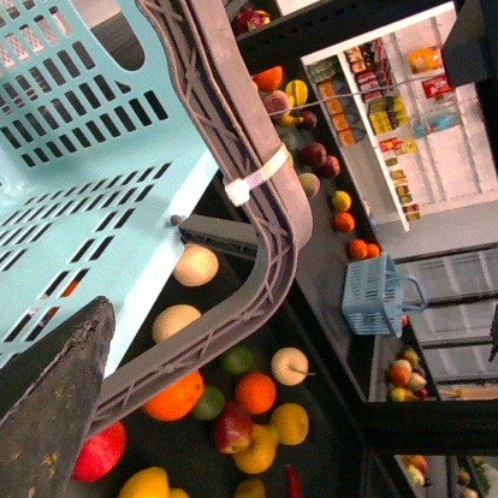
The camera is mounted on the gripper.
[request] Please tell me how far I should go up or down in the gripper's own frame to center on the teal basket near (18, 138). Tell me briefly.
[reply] Shift 8.2 centimeters down.
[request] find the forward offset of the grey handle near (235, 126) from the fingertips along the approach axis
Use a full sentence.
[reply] Counting only the direction the gripper points, the grey handle near (235, 126) is ahead of the jaw tips by 8.8 centimeters.
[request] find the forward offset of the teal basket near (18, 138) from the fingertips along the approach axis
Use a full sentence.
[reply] Counting only the direction the gripper points, the teal basket near (18, 138) is ahead of the jaw tips by 31.5 centimeters.
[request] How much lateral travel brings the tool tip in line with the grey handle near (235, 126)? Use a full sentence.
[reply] Compared with the fingertips, the grey handle near (235, 126) sits off to the side by 1.7 centimeters left.
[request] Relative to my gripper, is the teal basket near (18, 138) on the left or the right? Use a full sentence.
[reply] Relative to the end effector, the teal basket near (18, 138) falls on the left.
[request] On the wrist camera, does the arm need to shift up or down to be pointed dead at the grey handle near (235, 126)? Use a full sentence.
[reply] In the camera picture, the jaws need to travel toward the grey handle near (235, 126) by going up.
